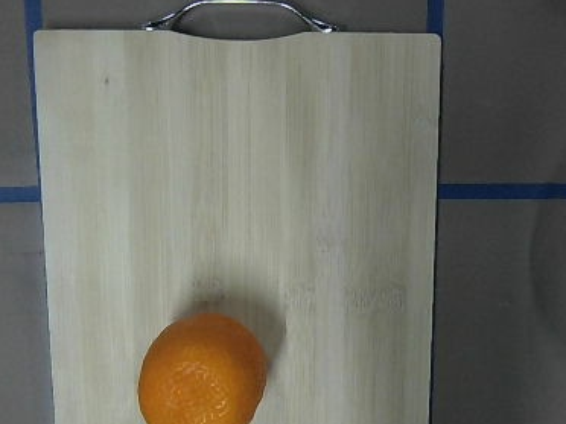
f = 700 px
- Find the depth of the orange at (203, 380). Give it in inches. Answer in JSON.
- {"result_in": 15.1}
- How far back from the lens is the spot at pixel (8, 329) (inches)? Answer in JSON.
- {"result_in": 18.4}
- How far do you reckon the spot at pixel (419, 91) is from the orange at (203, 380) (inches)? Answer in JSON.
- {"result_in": 8.2}
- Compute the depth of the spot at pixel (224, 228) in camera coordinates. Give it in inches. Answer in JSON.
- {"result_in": 17.3}
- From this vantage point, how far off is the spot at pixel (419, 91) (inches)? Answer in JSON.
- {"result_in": 16.5}
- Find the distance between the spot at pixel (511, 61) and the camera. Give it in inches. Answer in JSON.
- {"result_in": 16.5}
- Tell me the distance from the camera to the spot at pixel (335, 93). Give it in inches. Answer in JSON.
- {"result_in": 16.7}
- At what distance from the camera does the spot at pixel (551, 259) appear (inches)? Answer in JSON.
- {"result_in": 17.1}
